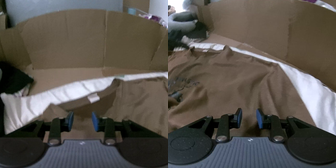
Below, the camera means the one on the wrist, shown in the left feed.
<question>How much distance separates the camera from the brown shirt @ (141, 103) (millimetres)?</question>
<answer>I'd estimate 219 millimetres.</answer>
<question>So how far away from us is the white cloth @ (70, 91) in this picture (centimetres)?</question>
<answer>Maybe 25.9 centimetres.</answer>
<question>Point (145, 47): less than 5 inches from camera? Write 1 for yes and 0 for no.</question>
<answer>0</answer>
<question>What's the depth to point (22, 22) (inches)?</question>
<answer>8.0 inches.</answer>
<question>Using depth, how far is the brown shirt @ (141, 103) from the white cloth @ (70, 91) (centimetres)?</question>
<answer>Best guess: 19.7 centimetres.</answer>
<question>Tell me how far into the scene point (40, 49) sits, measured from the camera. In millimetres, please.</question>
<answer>Its depth is about 295 millimetres.</answer>
